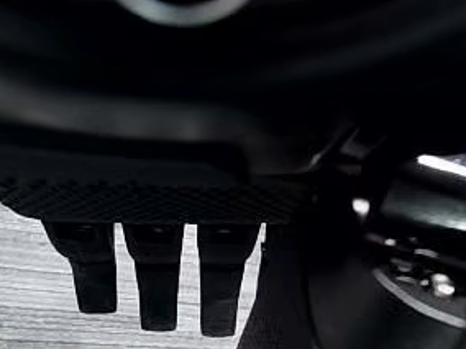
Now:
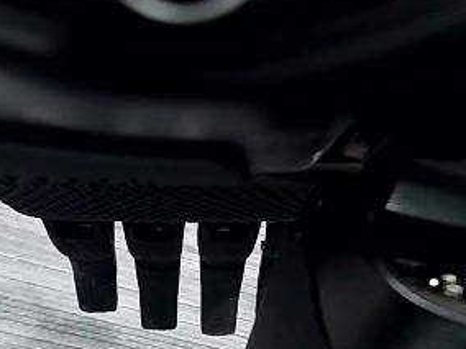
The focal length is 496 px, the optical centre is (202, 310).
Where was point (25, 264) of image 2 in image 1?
out of view
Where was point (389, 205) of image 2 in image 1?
on the gripper
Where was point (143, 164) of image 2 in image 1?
on the gripper
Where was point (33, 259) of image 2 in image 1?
out of view
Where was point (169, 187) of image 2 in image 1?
on the gripper
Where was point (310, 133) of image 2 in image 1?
on the gripper
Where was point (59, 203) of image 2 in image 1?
on the gripper
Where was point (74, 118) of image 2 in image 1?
on the gripper
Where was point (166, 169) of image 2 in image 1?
on the gripper
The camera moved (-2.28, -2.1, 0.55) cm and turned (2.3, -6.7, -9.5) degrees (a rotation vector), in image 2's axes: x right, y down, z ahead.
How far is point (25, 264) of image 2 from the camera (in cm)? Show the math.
Match in image 1: out of view, so can't triangulate
Depth ~ 55.1 cm
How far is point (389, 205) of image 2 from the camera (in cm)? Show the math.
Match in image 1: it moves with the camera, so can't triangulate
Depth ~ 5.7 cm
